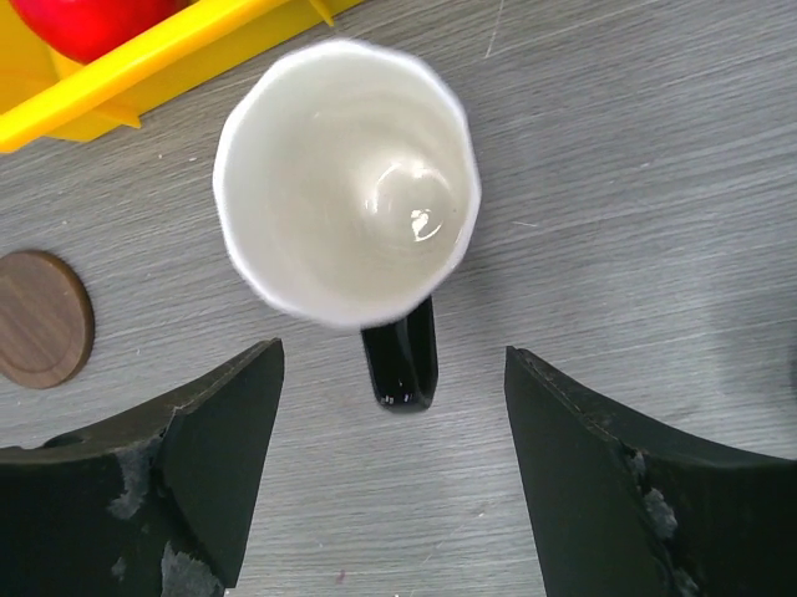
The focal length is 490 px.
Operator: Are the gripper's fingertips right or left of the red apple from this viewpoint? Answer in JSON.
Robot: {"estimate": "right"}
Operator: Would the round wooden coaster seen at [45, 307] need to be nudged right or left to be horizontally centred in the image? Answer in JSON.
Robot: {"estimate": "right"}
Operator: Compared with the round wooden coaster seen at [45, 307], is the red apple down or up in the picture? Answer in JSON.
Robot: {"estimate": "up"}
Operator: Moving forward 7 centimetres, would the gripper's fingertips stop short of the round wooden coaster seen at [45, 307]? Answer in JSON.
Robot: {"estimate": true}
